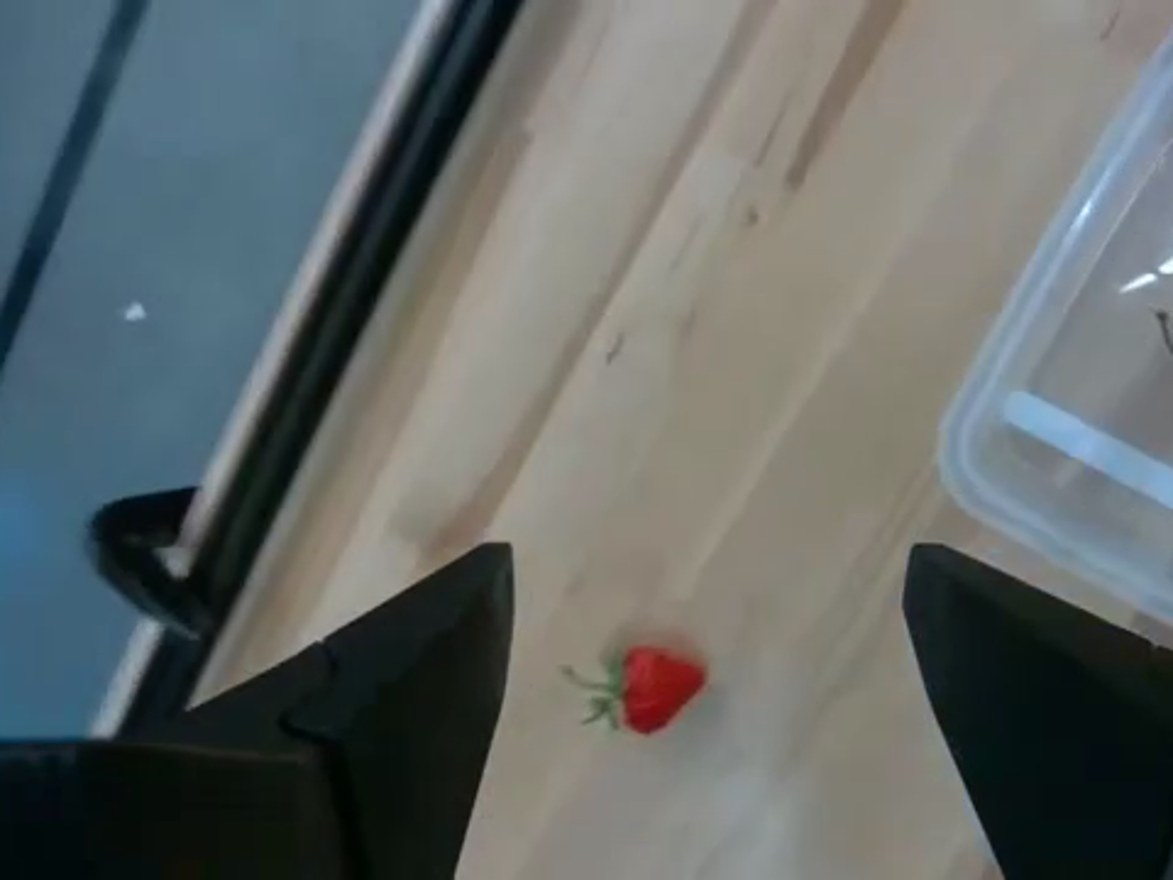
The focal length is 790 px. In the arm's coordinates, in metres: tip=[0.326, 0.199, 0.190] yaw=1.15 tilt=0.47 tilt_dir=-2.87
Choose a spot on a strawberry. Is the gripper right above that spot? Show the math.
Strawberry: at (653, 690)
Going straight down, the gripper lands at: (849, 499)
Error right in the image ≈ -0.072 m
Error up in the image ≈ -0.073 m
Image right, in the arm's axes = (cos(yaw), sin(yaw)) = (cos(1.15), sin(1.15)) = (0.408, 0.913)
Image up, in the arm's axes = (-sin(yaw), cos(yaw)) = (-0.913, 0.408)
Move = error right × image right + error up × image up = -0.072 × (0.408, 0.913) + (-0.073) × (-0.913, 0.408) = (0.037, -0.096) m
Target = tip + move = (0.326, 0.199) + (0.037, -0.096) = (0.363, 0.103) m
Length of the move = √(0.037² + (-0.096)²) = 0.103 m
Lined up (within 0.02 m)? 0.103 ≥ 0.02, so no
